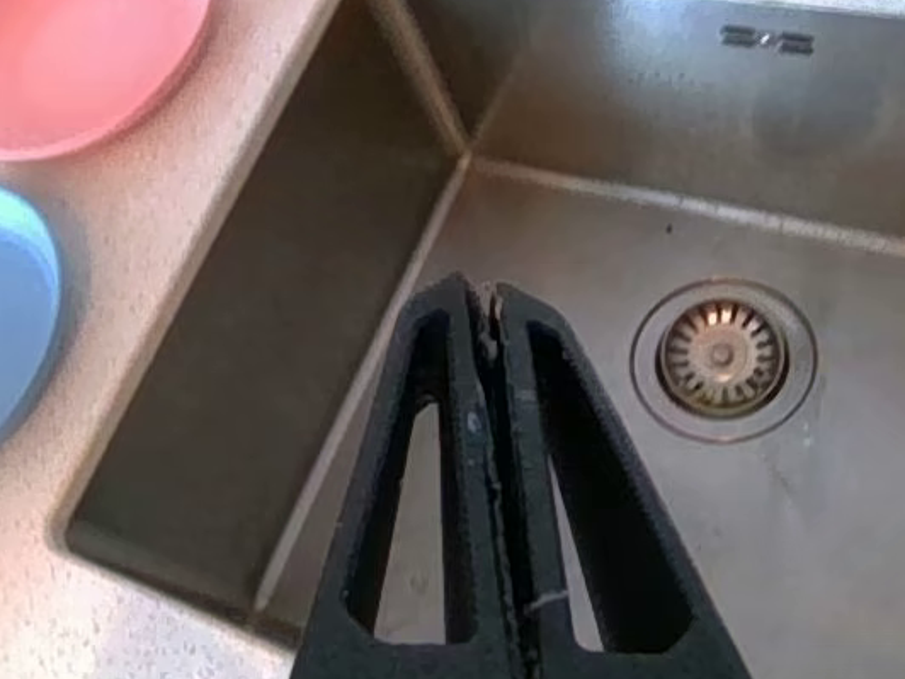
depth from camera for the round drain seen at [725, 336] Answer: Its depth is about 28 in.
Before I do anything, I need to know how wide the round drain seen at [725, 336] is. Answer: Looks like 4 in.
